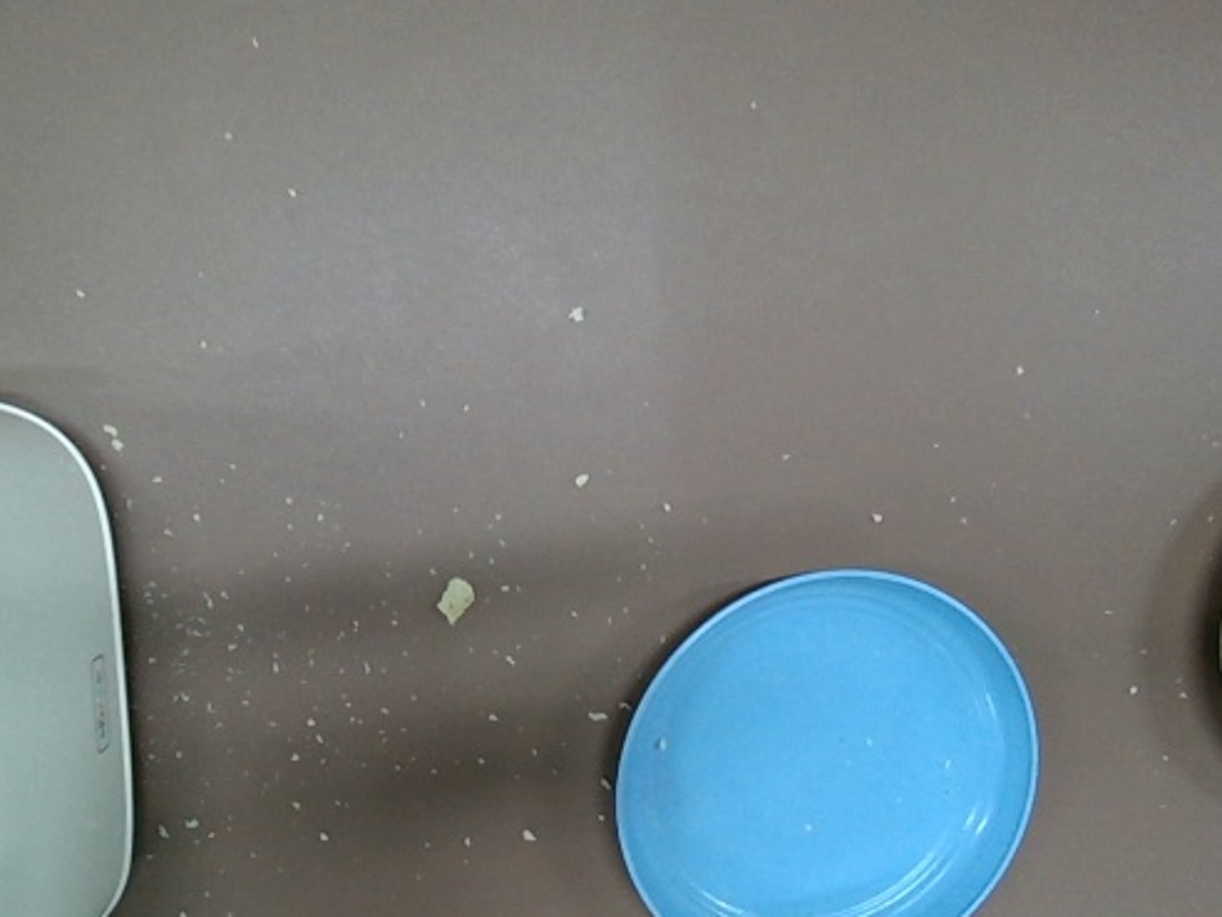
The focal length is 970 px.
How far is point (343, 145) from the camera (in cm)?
38.2
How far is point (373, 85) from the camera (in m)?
0.379
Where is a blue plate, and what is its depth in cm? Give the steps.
Location: (830, 766)
Edges: (619, 776), (1034, 776)
Apparent size = 1034 - 619 = 415 px
Real size ~ 19.6 cm
Distance from the camera = focal length * real size / apparent size = 970 * 19.6 / 415 = 45.8 cm
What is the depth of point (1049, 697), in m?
0.463
